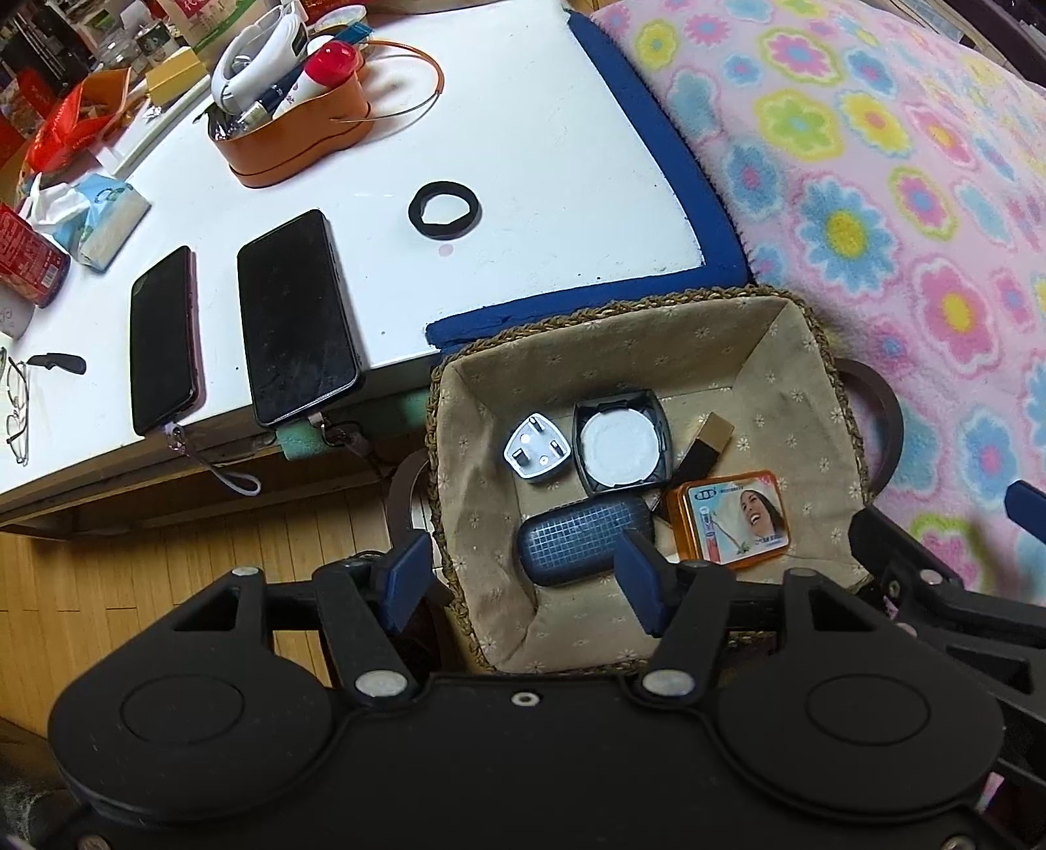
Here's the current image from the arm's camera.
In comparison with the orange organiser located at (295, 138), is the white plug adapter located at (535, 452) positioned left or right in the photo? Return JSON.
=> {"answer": "right"}
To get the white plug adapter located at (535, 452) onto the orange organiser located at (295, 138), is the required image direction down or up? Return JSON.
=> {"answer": "up"}
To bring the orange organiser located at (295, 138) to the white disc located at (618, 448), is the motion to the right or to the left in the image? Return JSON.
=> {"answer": "right"}
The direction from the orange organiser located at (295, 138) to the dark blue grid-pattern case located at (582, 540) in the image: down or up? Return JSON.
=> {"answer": "down"}
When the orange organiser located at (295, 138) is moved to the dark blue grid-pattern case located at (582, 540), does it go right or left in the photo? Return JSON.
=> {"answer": "right"}
